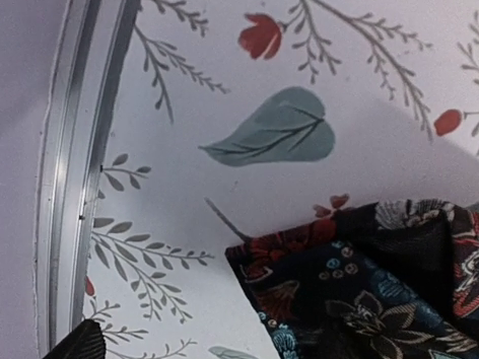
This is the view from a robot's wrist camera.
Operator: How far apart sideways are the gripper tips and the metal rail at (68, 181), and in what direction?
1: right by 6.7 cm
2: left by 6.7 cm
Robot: 2: left by 6.7 cm
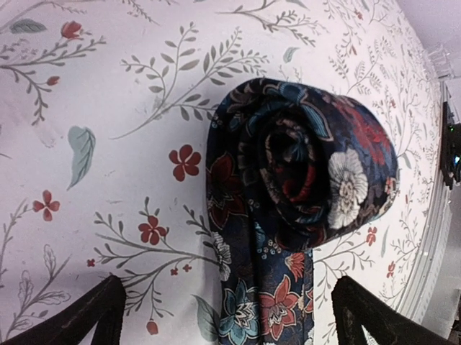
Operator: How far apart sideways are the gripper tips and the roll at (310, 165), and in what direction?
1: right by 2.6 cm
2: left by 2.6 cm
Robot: 1: right by 2.6 cm
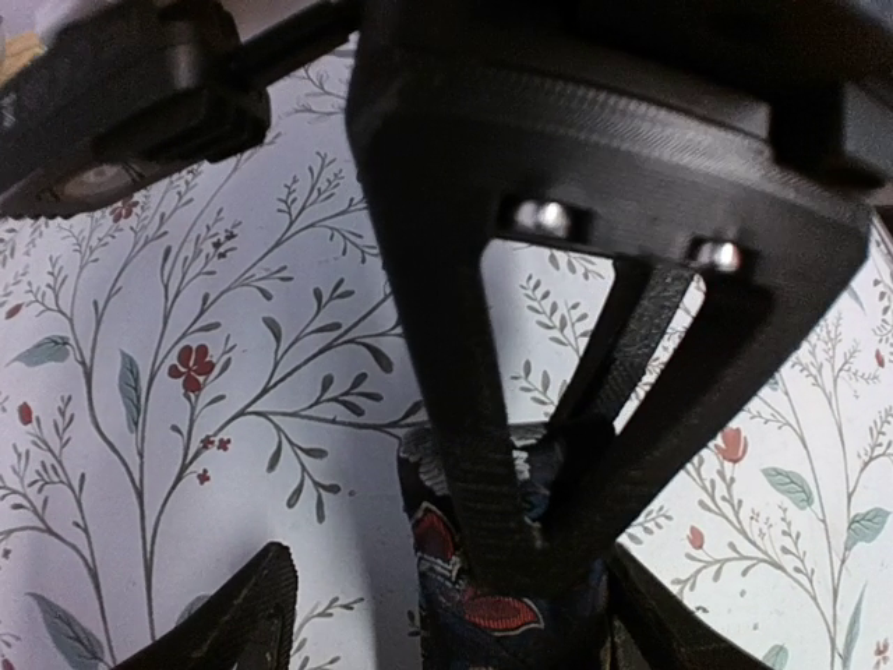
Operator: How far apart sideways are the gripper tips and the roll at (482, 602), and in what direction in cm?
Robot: right by 0.7 cm
